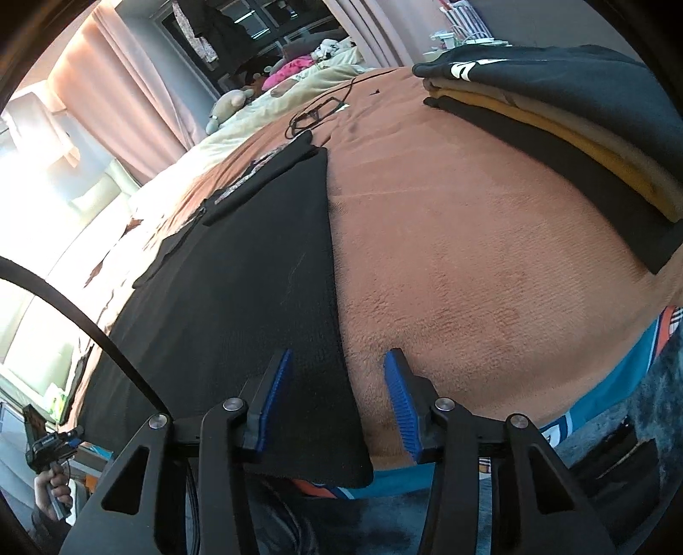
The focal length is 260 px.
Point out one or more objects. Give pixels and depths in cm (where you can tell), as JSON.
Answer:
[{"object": "blanket", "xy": [477, 238], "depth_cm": 15.3}, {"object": "dark cable", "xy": [316, 113]}]

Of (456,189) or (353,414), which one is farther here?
(456,189)

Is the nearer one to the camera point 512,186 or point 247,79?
point 512,186

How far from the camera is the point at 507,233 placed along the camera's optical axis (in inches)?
5.63

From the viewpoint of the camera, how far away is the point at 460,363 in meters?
0.117

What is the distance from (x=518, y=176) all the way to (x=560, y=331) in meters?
0.129

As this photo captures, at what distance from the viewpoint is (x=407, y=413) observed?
7.9 centimetres

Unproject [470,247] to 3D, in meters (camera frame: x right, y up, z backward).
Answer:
(0.081, 0.025, -0.152)

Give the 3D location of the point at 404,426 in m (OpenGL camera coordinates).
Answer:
(0.021, -0.045, -0.079)

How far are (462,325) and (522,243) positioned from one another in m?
0.065

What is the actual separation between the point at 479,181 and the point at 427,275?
99 millimetres

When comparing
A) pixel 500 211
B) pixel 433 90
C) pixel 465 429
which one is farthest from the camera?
pixel 433 90

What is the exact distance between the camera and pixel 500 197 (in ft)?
0.532

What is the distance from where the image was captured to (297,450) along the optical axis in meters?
0.123

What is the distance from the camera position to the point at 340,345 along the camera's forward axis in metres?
0.155

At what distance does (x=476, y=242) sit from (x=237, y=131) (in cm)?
127.7

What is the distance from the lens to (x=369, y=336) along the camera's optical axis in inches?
5.90

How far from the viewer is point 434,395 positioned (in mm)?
82
